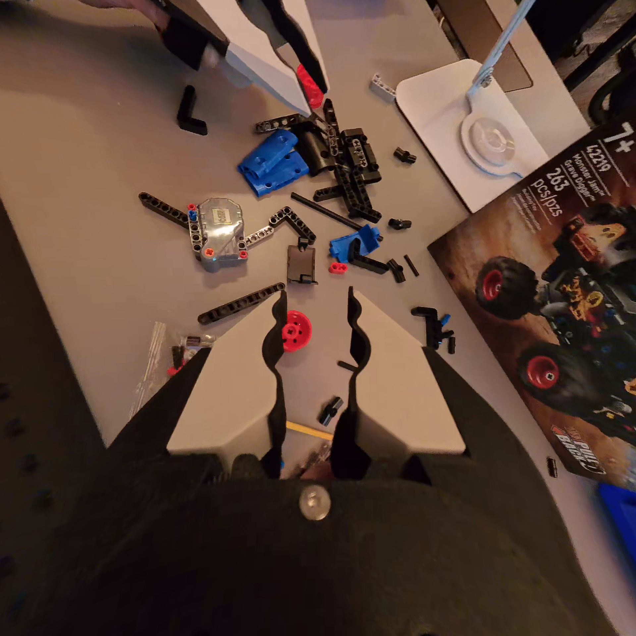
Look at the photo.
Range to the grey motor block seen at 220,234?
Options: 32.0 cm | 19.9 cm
19.9 cm
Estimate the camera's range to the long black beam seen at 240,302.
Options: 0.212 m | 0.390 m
0.212 m
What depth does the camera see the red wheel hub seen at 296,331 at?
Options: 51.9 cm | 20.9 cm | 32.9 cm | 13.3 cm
20.9 cm
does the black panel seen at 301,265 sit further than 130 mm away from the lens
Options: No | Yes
Yes
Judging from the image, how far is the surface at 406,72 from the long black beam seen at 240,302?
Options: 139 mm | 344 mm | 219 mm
344 mm
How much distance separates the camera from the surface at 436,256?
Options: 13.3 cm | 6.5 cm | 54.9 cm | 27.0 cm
27.0 cm
